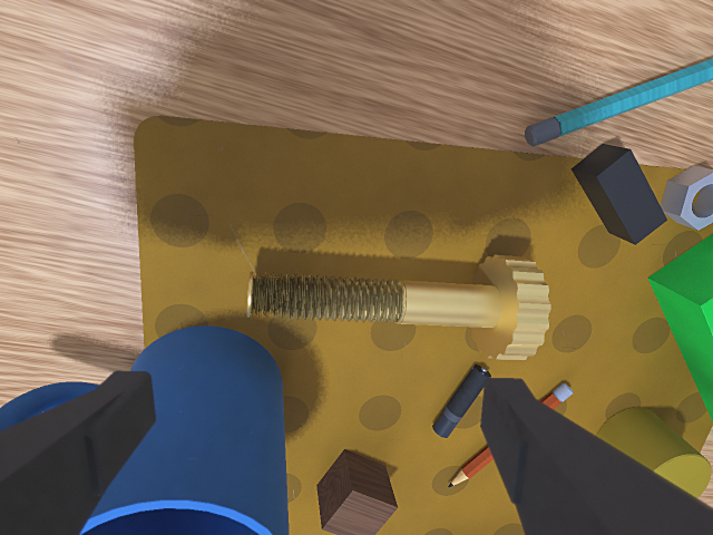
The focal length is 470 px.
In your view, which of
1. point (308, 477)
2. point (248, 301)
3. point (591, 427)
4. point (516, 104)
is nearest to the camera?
point (248, 301)

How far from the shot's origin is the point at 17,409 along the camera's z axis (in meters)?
0.173

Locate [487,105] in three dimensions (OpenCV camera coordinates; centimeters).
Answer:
(5.8, -7.1, 20.8)

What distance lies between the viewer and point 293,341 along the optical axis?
0.234 m

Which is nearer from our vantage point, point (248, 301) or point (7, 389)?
point (248, 301)

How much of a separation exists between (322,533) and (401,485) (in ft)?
0.186

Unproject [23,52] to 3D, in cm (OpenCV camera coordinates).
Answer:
(-12.1, -7.8, 17.2)

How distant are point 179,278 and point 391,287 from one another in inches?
3.75

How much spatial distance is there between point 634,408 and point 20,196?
13.47 inches

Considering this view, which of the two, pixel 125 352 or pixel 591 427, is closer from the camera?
pixel 125 352

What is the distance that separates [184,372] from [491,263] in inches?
5.60

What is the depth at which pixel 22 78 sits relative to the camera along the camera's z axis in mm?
175

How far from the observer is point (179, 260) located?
20.9 cm

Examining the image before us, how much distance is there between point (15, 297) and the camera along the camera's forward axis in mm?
204

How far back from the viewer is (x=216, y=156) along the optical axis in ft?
0.643

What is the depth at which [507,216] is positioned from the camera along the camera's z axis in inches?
9.01

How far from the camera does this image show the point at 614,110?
0.687ft
